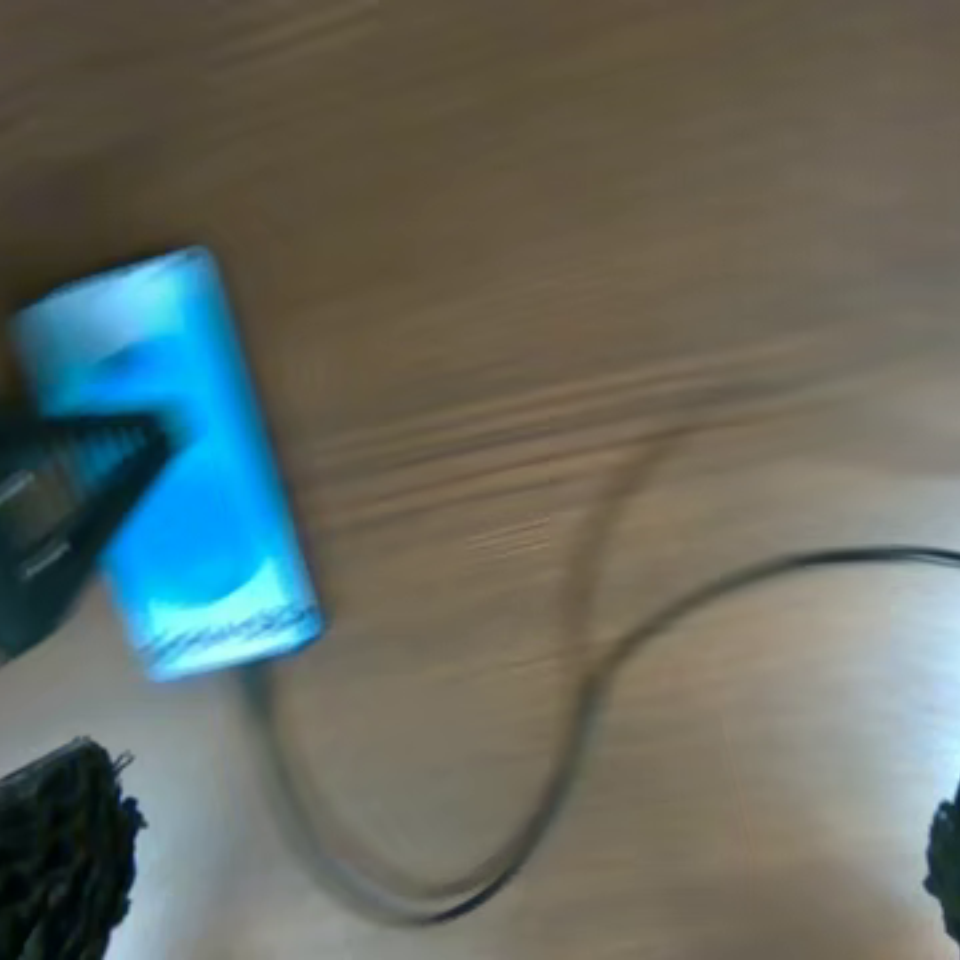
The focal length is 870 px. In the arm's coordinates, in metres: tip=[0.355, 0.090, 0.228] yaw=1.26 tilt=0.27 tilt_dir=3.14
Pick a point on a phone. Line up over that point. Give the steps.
Phone: at (126, 337)
Going straight down, the gripper lands at: (598, 464)
Offset right in the picture ≈ -0.179 m
Offset up in the picture ≈ 0.048 m
Picture right, in the arm's axes = (cos(yaw), sin(yaw)) = (cos(1.26), sin(1.26)) = (0.306, 0.952)
Picture up, in the arm's axes = (-sin(yaw), cos(yaw)) = (-0.952, 0.306)
Move = offset right * picture right + offset up * picture up = -0.179 * (0.306, 0.952) + 0.048 * (-0.952, 0.306) = (-0.100, -0.156) m
Goal = tip + move = (0.355, 0.090) + (-0.100, -0.156) = (0.255, -0.066) m
Length of the move = sqrt((-0.100)^2 + (-0.156)^2) = 0.185 m
Lined up before the move (within 0.02 m)? 0.185 >= 0.02, so no
